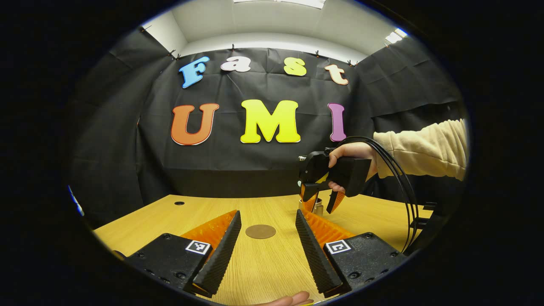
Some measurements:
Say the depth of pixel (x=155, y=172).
541 mm.
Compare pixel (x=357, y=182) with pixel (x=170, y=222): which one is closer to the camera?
Pixel (x=357, y=182).
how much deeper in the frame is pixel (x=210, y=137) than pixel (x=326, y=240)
573 mm.
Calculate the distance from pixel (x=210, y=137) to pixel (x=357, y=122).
964 mm.
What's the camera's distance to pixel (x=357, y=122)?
801 mm.
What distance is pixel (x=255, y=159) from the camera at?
699 mm.
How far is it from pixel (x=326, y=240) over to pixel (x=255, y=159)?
632 mm.
